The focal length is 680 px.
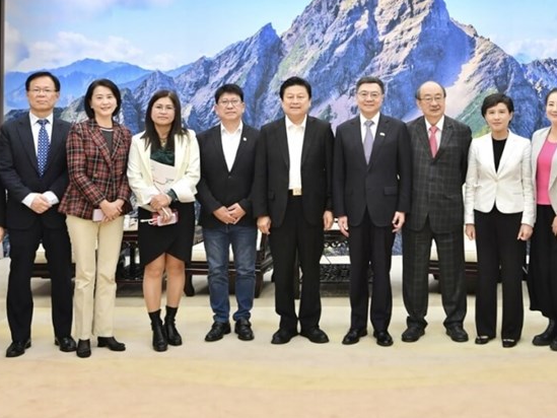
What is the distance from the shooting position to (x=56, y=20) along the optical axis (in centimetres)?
804

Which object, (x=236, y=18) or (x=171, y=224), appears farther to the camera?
(x=236, y=18)

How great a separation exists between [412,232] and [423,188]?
271mm

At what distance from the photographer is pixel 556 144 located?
3.71 metres

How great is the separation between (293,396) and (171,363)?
2.68 ft

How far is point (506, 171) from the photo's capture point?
3.70 meters

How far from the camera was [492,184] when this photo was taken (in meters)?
3.76

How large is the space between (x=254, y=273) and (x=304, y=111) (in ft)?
3.31

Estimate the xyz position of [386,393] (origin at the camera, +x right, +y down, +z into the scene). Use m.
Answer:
(0.50, 0.85, 3.11)

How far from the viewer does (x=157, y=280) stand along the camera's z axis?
3943 mm

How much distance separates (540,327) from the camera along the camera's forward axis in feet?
14.0

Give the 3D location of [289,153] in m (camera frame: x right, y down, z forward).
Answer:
(0.07, -0.32, 3.91)

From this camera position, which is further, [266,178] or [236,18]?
[236,18]

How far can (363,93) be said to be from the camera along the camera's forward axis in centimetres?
387

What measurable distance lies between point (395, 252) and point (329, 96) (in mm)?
2092

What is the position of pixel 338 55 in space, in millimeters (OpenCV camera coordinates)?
(749, -1922, 8423)

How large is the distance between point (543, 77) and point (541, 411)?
585cm

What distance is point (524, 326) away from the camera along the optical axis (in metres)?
4.30

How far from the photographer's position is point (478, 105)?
810 cm

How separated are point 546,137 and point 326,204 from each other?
1317 mm

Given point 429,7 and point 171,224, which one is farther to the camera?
point 429,7
